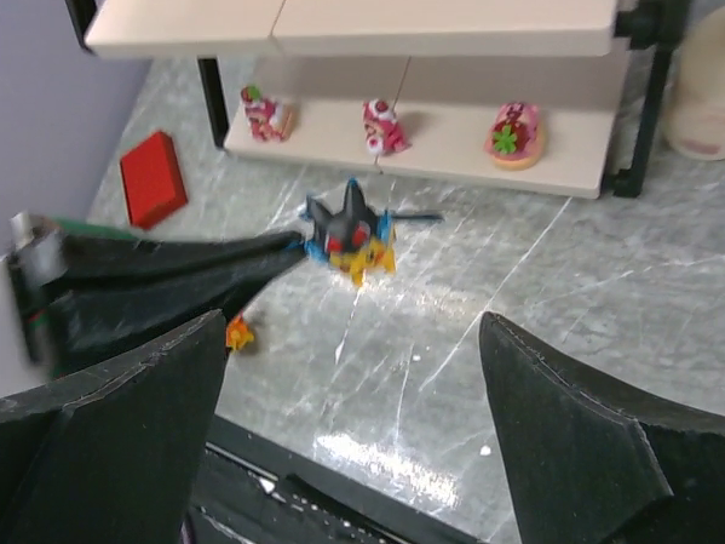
- Compared with point x=28, y=158, is point x=530, y=248 closer to the camera? Reply YES or NO.
= YES
- Compared with point x=496, y=241, is point x=499, y=521 closer to the camera? Reply YES or NO.
= YES
- Compared with point x=523, y=53, is point x=420, y=428 closer to the camera? Reply YES or NO.
= NO
- Judging from the image, how far is point x=85, y=505 from point x=523, y=53 (mm)?
= 298
- Could you estimate how far point x=85, y=505 is from the camera (mm)?
= 78
- how far away is point x=499, y=521 from point x=420, y=428
Use mm.
= 103
- Distance between point x=496, y=241 and point x=530, y=248 please
Use mm.
= 34
